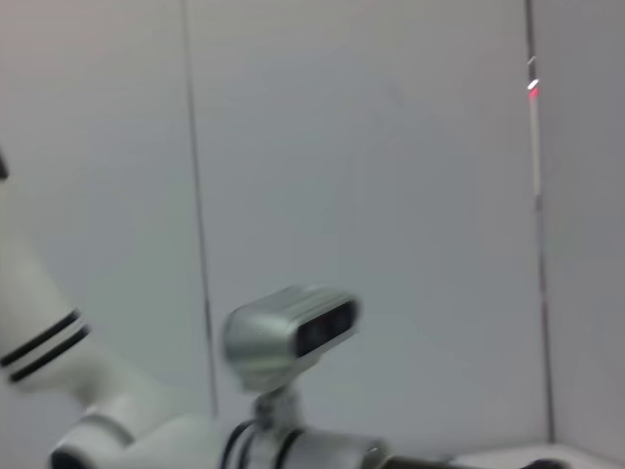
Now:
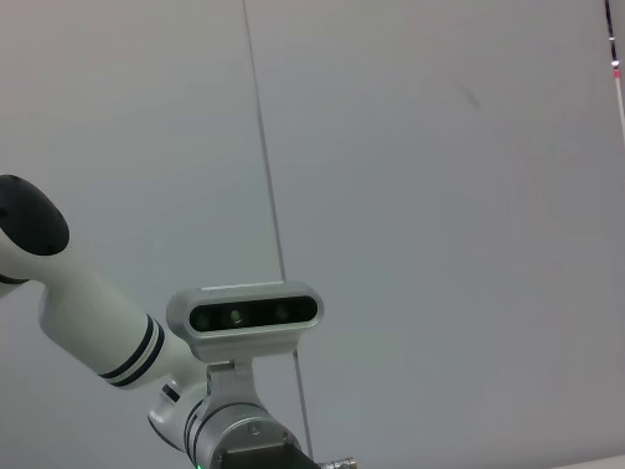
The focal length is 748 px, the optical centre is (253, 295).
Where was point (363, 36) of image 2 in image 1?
[299, 30]
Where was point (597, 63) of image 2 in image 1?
[514, 80]
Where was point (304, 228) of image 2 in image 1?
[227, 214]
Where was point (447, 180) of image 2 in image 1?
[368, 179]
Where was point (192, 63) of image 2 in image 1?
[127, 36]
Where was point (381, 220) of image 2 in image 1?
[303, 212]
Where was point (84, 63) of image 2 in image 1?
[14, 23]
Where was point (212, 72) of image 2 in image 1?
[146, 48]
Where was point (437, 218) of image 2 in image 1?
[356, 216]
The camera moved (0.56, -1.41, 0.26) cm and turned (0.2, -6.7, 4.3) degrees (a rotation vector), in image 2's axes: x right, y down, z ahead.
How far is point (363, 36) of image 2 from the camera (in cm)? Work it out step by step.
In image 1: (299, 30)
Lens distortion: small
Corrected for the turn = (299, 30) rotated by (-0.2, 6.7, -4.3) degrees = (367, 24)
Shift in y = 24 - 36 = -12 px
Pixels from centre = 24 - 295 = -271 px
Depth = (focal length * move down - pixels from centre * move ahead) / shift = (748 * (-1.41) - (-271) * 0.26) / (-12) = (-1054.68 - (-70.46)) / (-12) = -984.22 / (-12) = 82.0 cm
